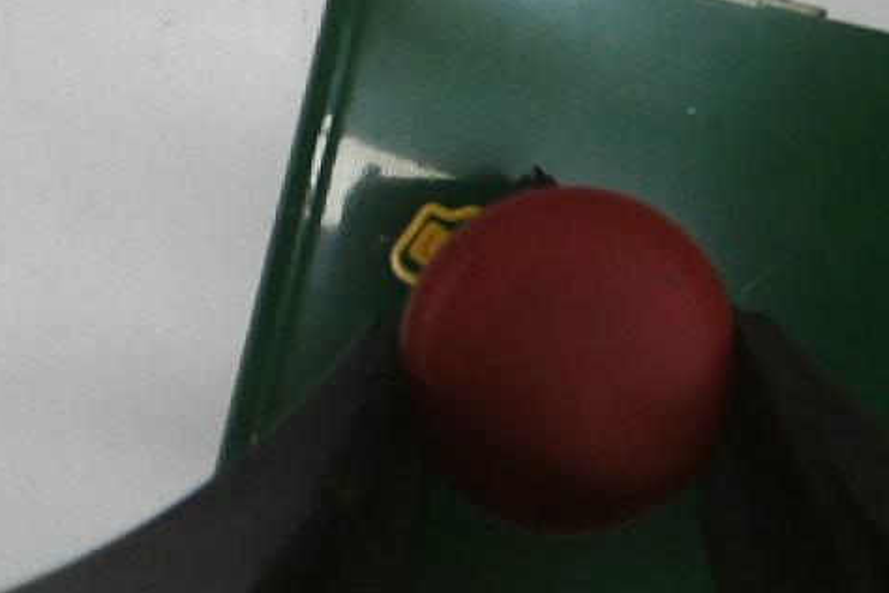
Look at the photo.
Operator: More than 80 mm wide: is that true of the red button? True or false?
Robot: False.
